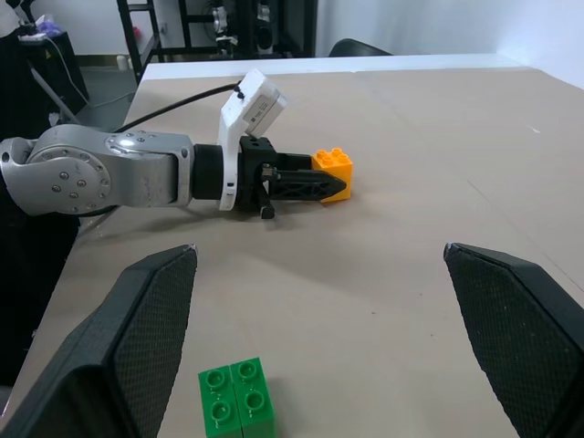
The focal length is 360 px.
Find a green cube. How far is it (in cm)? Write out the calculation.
Position in the image: (252, 394)
Edge pixels: (237, 403), (269, 397)
Apparent size = √((269 - 237)² + (403 - 397)²) = 33 px
Actual size ≈ 1.4 cm
Depth = focal length × actual size / apparent size = 360 × 1.4 / 33 = 15.3 cm
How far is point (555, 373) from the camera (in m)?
0.062
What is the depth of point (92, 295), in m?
0.254
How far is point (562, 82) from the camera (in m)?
0.663
